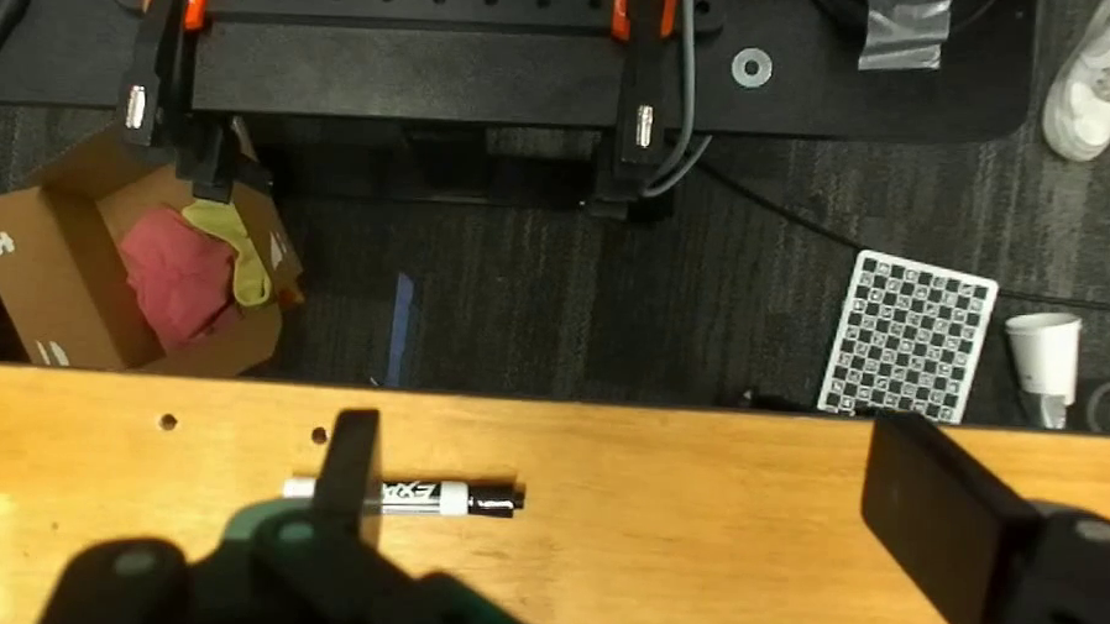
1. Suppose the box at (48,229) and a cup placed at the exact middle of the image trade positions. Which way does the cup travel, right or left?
left
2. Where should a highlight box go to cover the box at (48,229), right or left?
left
